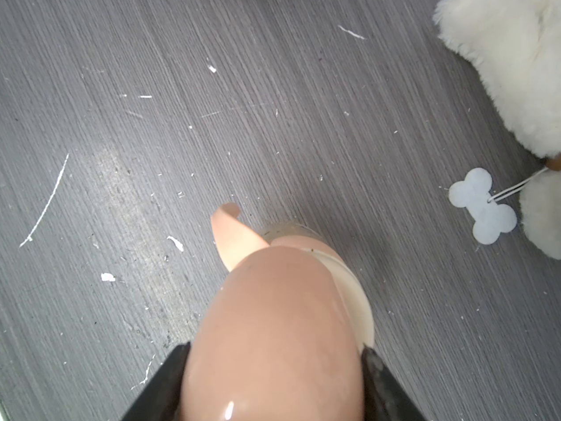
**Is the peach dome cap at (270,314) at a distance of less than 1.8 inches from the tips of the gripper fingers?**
Yes.

